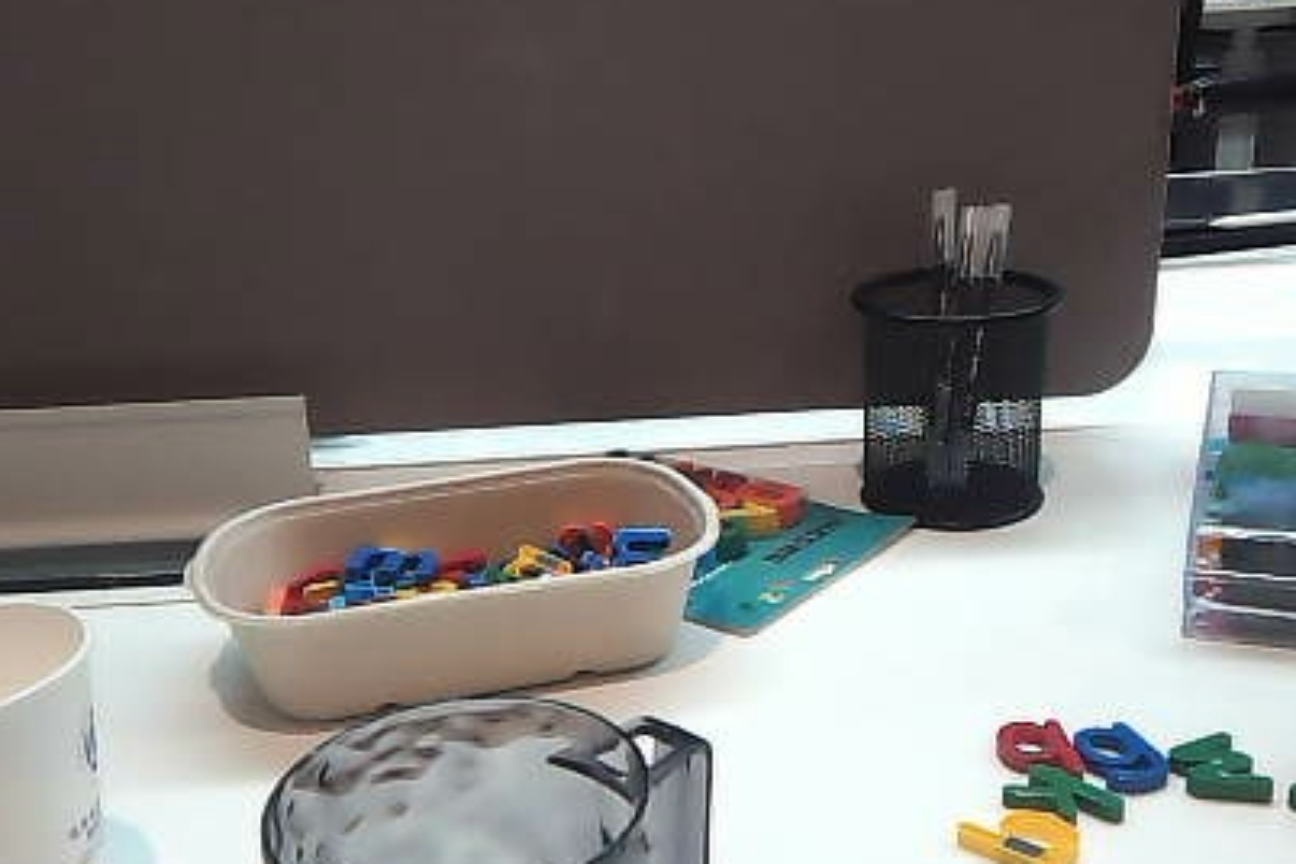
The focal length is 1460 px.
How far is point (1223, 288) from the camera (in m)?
1.01
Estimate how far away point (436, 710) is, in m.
0.32
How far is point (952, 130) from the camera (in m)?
0.69
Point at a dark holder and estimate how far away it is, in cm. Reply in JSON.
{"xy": [952, 349], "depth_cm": 62.8}
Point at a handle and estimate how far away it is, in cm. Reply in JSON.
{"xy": [678, 768], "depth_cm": 32.7}
